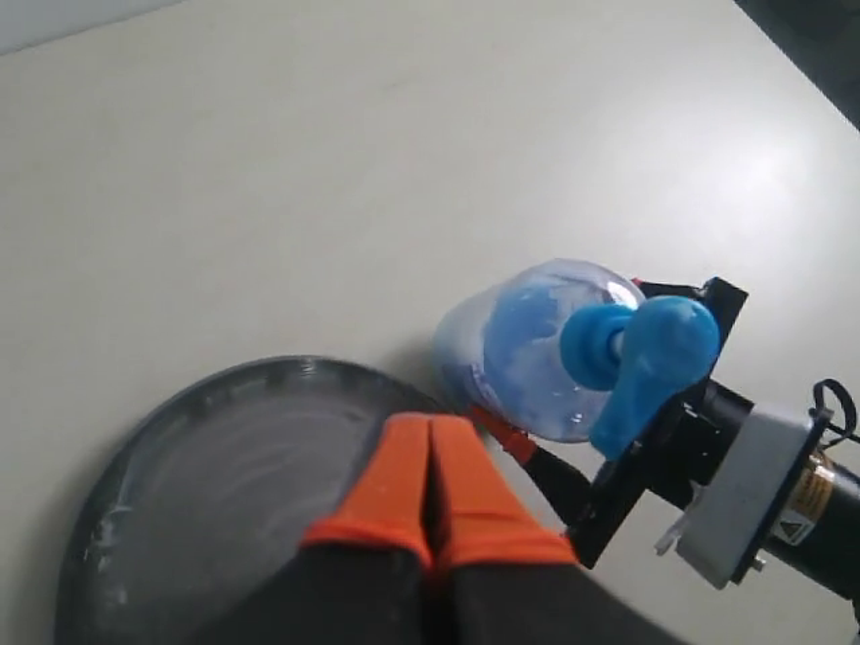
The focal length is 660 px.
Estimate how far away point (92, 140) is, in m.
0.460
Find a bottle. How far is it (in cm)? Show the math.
Position in the image: (497, 355)
Opposite edges: (503, 417), (561, 259)
Apparent size = sqrt((561 - 503)^2 + (417 - 259)^2) = 168 px
Real size ≈ 8.3 cm
Depth = focal length * real size / apparent size = 660 * 8.3 / 168 = 32.6 cm
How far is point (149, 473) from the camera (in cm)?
37.8
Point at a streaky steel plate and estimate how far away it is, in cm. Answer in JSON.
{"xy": [204, 504], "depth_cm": 38.4}
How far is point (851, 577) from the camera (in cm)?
31.0
